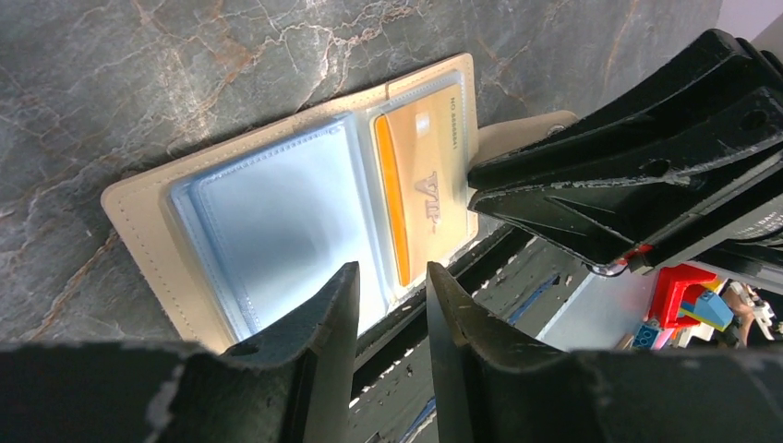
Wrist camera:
In gripper-forward terms, how far away is the gold card at pixel (x=419, y=131) from the tips? Answer in centimetres. Answer in JSON.
Answer:
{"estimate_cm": 6.0}
How far am I from the tan cover at pixel (x=142, y=217), measured at the fingertips? Answer in centimetres. Answer in JSON.
Answer:
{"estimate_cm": 8.2}
Do you need to move left to be aligned with the gold card at pixel (x=419, y=131)? Answer in JSON.
Answer:
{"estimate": false}
